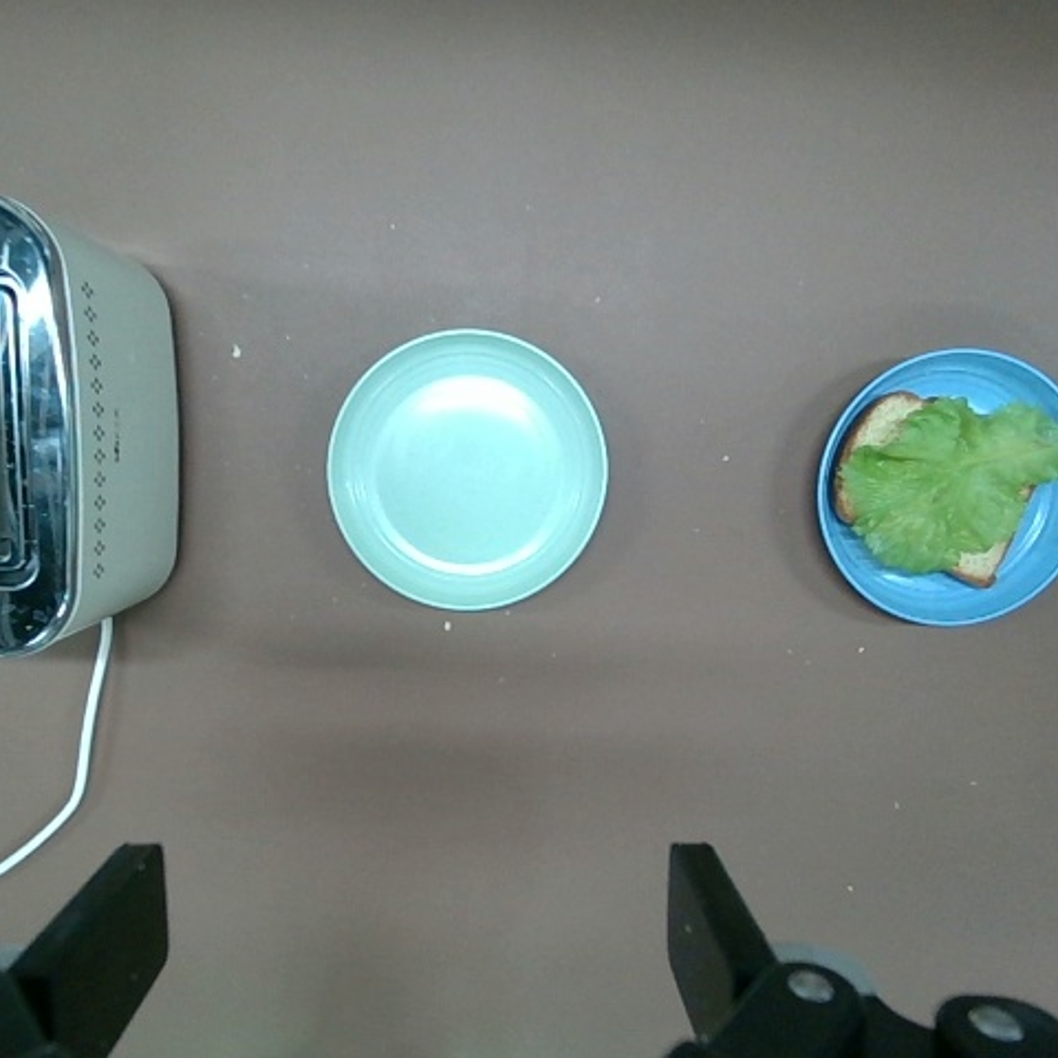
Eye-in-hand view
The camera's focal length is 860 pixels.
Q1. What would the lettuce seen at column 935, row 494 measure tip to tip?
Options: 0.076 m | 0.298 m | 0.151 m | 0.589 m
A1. 0.151 m

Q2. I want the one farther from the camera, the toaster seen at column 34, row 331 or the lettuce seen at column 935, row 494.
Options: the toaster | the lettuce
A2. the lettuce

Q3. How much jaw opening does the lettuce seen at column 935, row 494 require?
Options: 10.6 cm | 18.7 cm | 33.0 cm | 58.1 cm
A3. 10.6 cm

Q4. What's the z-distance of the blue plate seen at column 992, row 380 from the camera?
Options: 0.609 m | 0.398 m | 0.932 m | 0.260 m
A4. 0.609 m

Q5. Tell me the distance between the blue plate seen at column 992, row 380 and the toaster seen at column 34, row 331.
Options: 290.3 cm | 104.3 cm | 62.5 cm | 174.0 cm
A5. 62.5 cm

